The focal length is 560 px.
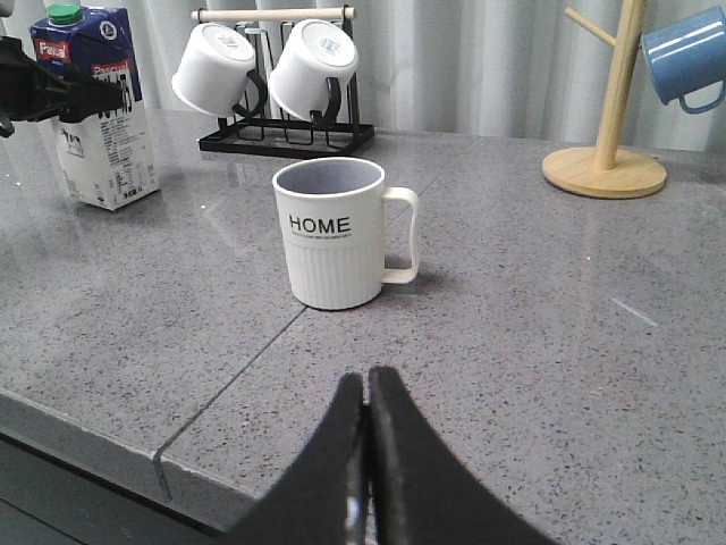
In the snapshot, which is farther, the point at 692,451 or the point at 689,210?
the point at 689,210

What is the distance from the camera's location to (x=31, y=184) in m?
0.720

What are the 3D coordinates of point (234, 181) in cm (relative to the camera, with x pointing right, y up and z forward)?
(-15.5, 9.6, 68.9)

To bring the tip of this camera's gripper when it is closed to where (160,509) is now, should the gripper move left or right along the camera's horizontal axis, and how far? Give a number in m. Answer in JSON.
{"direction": "left", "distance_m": 0.120}

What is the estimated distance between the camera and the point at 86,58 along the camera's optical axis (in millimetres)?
553

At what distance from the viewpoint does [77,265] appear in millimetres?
518

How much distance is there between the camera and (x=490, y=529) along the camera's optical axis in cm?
6.2

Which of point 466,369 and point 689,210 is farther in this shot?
point 689,210

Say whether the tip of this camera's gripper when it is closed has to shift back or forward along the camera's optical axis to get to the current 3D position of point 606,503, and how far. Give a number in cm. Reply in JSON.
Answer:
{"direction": "forward", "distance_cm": 15.5}

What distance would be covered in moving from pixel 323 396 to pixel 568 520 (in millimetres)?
150

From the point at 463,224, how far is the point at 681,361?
0.786ft

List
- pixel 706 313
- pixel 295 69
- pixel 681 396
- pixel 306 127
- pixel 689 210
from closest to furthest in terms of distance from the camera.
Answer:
pixel 681 396 < pixel 706 313 < pixel 689 210 < pixel 295 69 < pixel 306 127

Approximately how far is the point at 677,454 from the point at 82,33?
59.3 centimetres

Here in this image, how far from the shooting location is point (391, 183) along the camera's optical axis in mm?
653

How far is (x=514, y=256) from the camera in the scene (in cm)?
48.7

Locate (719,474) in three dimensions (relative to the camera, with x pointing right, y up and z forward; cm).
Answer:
(18.0, -10.7, 28.2)

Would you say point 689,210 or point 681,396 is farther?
point 689,210

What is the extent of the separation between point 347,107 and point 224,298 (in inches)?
19.64

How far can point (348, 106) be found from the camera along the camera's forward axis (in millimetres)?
792

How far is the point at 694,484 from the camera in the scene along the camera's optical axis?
0.277 m

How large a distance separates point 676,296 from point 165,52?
90.0 centimetres

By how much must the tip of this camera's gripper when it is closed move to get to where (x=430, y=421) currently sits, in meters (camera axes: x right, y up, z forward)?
(0.038, -0.062, 0.207)

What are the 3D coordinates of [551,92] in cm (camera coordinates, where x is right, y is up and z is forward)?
(26.5, 23.0, 77.6)

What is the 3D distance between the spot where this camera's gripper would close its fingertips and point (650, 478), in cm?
23.2

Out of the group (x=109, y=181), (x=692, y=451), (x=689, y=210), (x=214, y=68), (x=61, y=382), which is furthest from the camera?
(x=214, y=68)

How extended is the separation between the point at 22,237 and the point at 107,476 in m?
0.341

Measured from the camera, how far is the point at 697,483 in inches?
10.93
